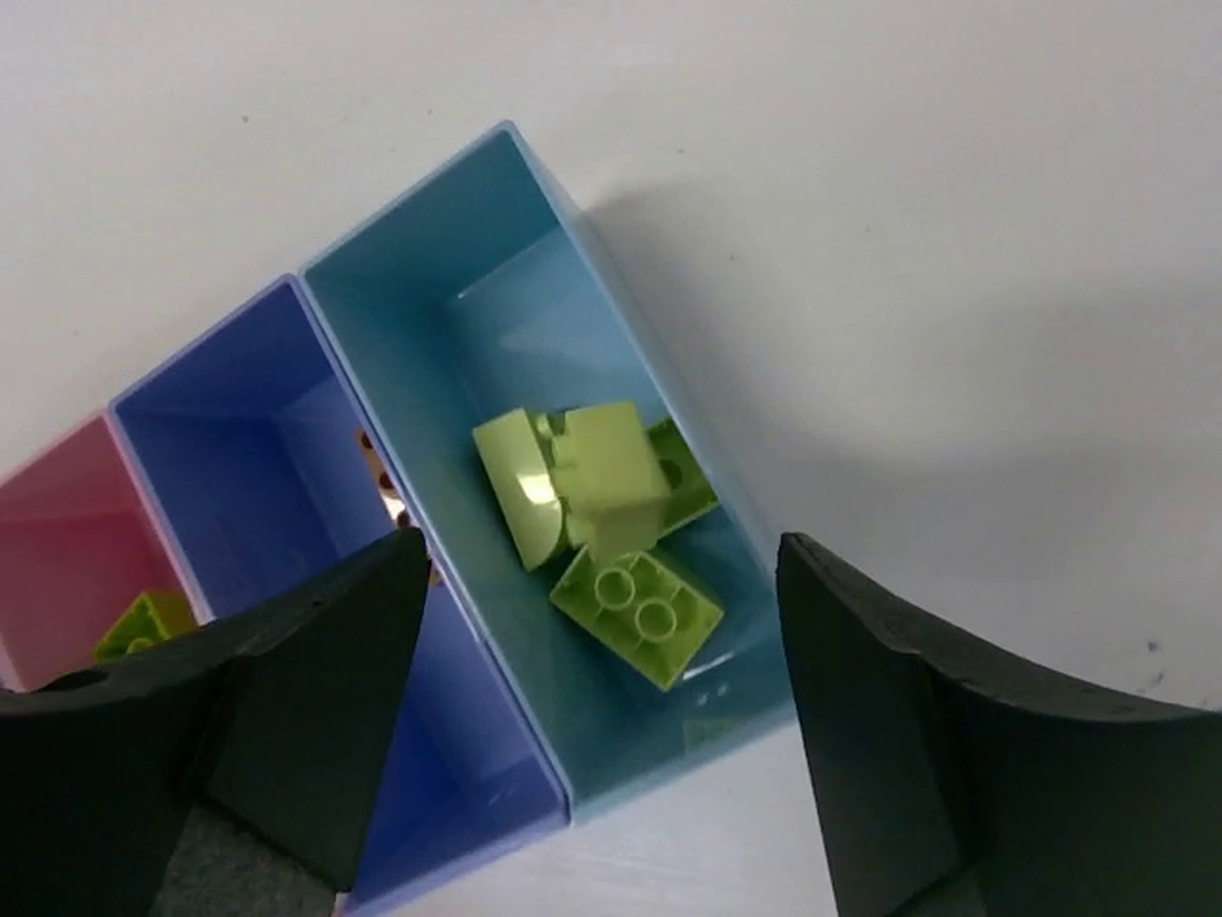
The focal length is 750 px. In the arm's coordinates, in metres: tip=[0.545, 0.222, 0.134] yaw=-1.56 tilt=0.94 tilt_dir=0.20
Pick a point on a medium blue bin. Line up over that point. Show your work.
Medium blue bin: pixel (468, 306)
Going straight down, the gripper lands at: (681, 528)
Error right in the image ~ -0.080 m
Error up in the image ~ 0.078 m
Image right, in the arm's axes = (cos(yaw), sin(yaw)) = (cos(-1.56), sin(-1.56)) = (0.011, -1.000)
Image up, in the arm's axes = (-sin(yaw), cos(yaw)) = (1.000, 0.011)
Move = error right * image right + error up * image up = -0.080 * (0.011, -1.000) + 0.078 * (1.000, 0.011) = (0.077, 0.081) m
Target = tip + move = (0.545, 0.222) + (0.077, 0.081) = (0.622, 0.303) m
Length of the move = sqrt(0.077**2 + 0.081**2) = 0.112 m
Lined up to begin with (within 0.02 m)? 0.112 >= 0.02, so no
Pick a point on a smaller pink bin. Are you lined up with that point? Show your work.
Smaller pink bin: pixel (83, 549)
Going straight down, the gripper lands at: (681, 528)
Error right in the image ~ -0.219 m
Error up in the image ~ -0.011 m
Image right, in the arm's axes = (cos(yaw), sin(yaw)) = (cos(-1.56), sin(-1.56)) = (0.011, -1.000)
Image up, in the arm's axes = (-sin(yaw), cos(yaw)) = (1.000, 0.011)
Move = error right * image right + error up * image up = -0.219 * (0.011, -1.000) + (-0.011) * (1.000, 0.011) = (-0.013, 0.219) m
Target = tip + move = (0.545, 0.222) + (-0.013, 0.219) = (0.532, 0.441) m
Length of the move = sqrt((-0.013)**2 + 0.219**2) = 0.219 m
Lined up (within 0.02 m)? 0.219 >= 0.02, so no
